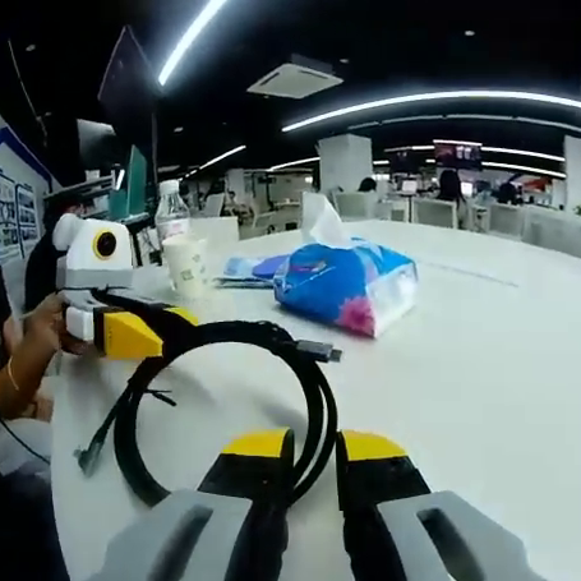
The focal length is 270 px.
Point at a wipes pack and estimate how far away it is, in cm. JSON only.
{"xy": [354, 284], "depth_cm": 24.7}
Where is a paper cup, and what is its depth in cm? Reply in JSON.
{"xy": [184, 249], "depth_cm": 33.0}
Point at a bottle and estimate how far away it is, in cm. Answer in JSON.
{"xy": [173, 220], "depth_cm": 35.2}
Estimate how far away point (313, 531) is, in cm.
9.0
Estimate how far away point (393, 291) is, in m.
0.256
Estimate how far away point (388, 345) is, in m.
0.229
